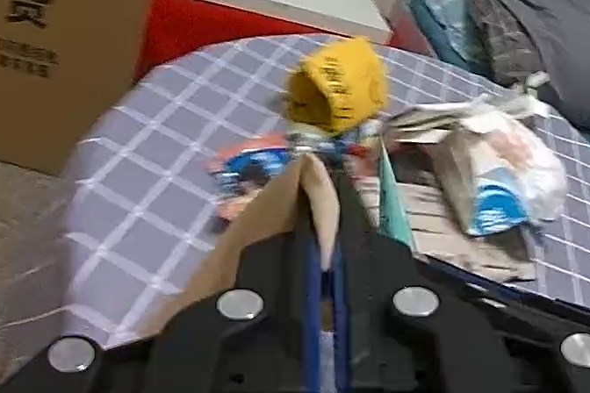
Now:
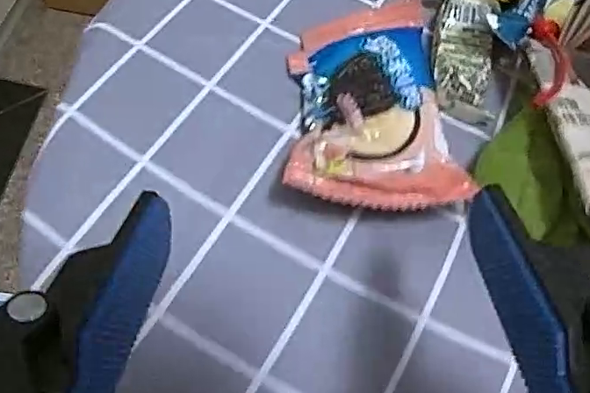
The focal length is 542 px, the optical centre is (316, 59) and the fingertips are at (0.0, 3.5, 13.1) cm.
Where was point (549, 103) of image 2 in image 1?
[353, 184]
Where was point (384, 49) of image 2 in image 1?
[265, 158]
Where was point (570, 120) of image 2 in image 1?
[366, 192]
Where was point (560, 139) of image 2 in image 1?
[363, 201]
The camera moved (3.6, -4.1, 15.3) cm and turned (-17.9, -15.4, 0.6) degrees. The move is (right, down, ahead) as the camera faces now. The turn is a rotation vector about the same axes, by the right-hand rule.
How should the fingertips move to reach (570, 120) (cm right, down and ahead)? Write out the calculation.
Same point in image 1: (366, 192)
Lens distortion: large, but it mostly cancels out here
Corrected for the turn = (366, 192) rotated by (17.9, 15.4, -0.6) degrees = (519, 21)
Shift in y = 21 − 120 = -99 px
Pixels from centre = 21 − 59 = -38 px
Depth = (focal length × move down − pixels from centre × move ahead) ÷ shift = (542 × (-4.1) − (-38) × 15.3) ÷ (-99) = (-2222.2 − (-581.4)) ÷ (-99) = -1640.8 ÷ (-99) = 16.6 cm
Right of the camera ≈ 8.5 cm
Down from the camera ≈ 2.0 cm
From the fingertips = (right, down, depth) − fingertips = (8.5, 2.0, 16.6) − (0.0, 3.5, 13.1) = (8.5, -1.5, 3.5) cm
Is that point where the fingertips would close? no
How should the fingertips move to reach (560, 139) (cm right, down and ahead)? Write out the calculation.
Same point in image 1: (363, 201)
Lens distortion: large, but it mostly cancels out here
Corrected for the turn = (363, 201) rotated by (17.9, 15.4, -0.6) degrees = (515, 29)
Shift in y = 29 − 139 = -110 px
Pixels from centre = 29 − 59 = -30 px
Depth = (focal length × move down − pixels from centre × move ahead) ÷ shift = (542 × (-4.1) − (-30) × 15.3) ÷ (-110) = (-2222.2 − (-459)) ÷ (-110) = -1763.2 ÷ (-110) = 16.0 cm
Right of the camera ≈ 7.8 cm
Down from the camera ≈ 2.5 cm
From the fingertips = (right, down, depth) − fingertips = (7.8, 2.5, 16.0) − (0.0, 3.5, 13.1) = (7.8, -1.0, 2.9) cm
Is that point where the fingertips would close? no
